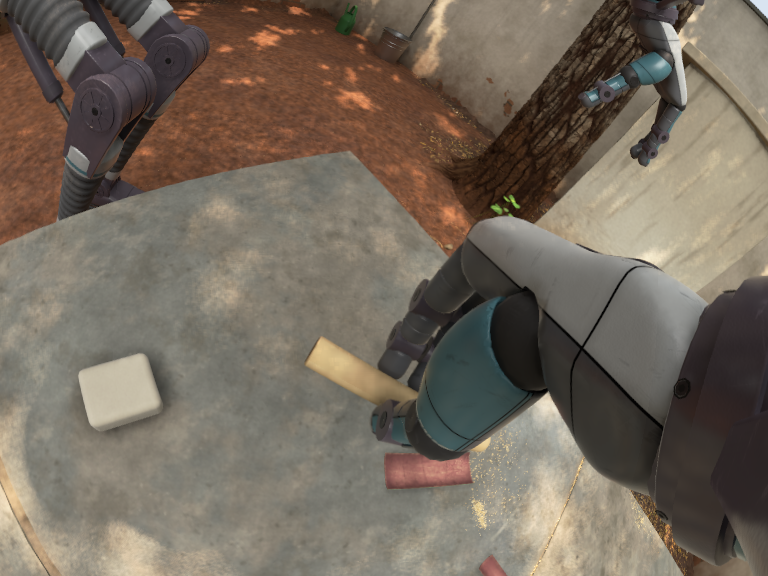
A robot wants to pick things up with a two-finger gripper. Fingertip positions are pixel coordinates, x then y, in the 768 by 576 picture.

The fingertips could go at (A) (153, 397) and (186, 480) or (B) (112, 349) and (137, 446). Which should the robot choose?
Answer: B

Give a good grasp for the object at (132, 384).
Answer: [[112, 356], [135, 437]]

